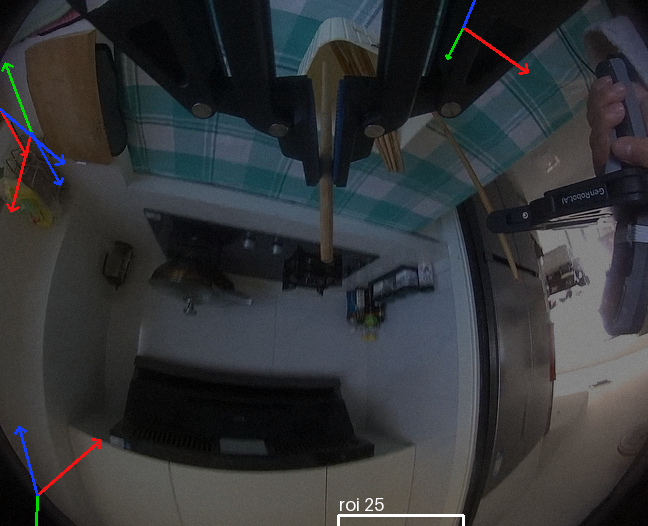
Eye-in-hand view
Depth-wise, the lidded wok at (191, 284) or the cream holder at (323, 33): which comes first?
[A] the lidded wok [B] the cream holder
[B] the cream holder
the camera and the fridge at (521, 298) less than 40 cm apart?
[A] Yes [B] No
[B] No
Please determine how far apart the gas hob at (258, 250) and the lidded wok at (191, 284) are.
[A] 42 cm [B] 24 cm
[B] 24 cm
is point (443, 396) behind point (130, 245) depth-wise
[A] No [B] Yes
[A] No
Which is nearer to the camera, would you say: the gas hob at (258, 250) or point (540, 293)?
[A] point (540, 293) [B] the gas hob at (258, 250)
[B] the gas hob at (258, 250)
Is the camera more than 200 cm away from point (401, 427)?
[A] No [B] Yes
[A] No
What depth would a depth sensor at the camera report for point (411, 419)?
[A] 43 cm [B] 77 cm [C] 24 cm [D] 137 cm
[B] 77 cm
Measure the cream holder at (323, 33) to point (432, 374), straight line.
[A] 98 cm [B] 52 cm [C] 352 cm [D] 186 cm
[A] 98 cm
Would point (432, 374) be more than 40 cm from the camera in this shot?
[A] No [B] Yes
[B] Yes
